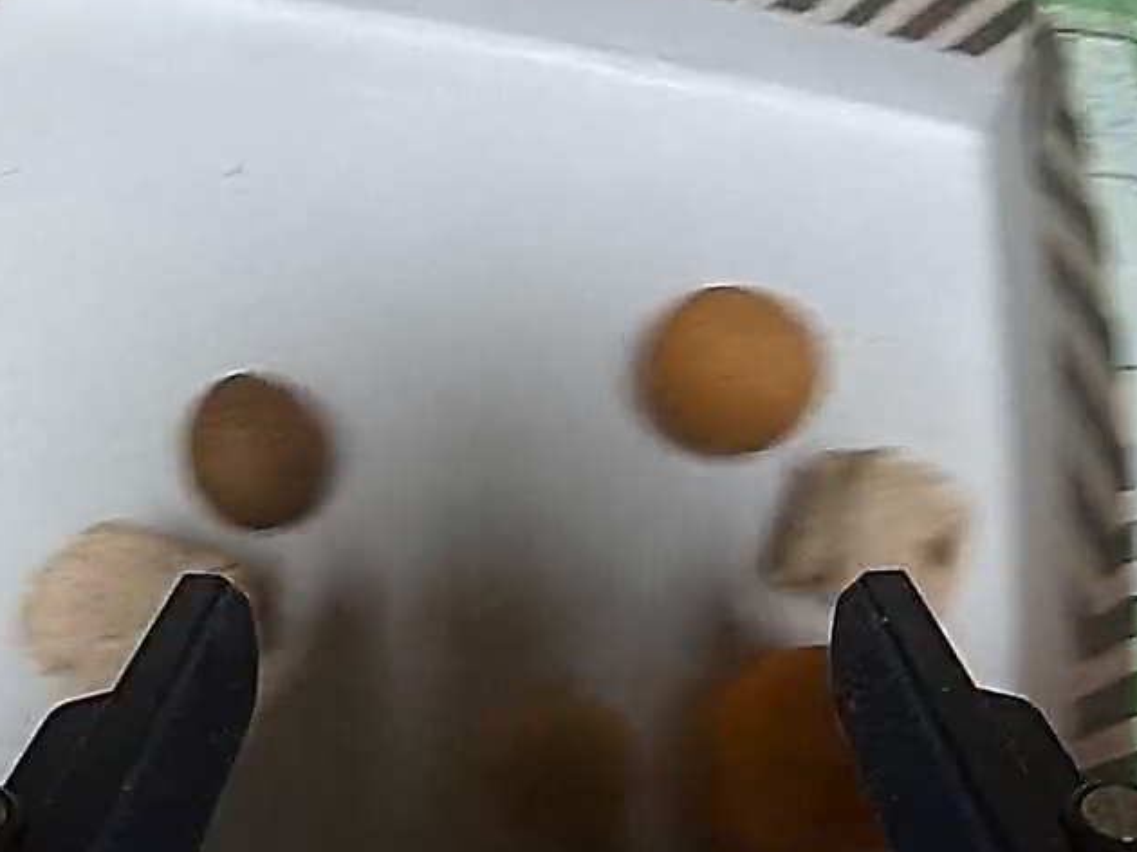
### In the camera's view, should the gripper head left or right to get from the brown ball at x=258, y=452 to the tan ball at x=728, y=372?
right

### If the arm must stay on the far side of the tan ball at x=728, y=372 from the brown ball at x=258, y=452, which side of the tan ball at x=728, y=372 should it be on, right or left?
right

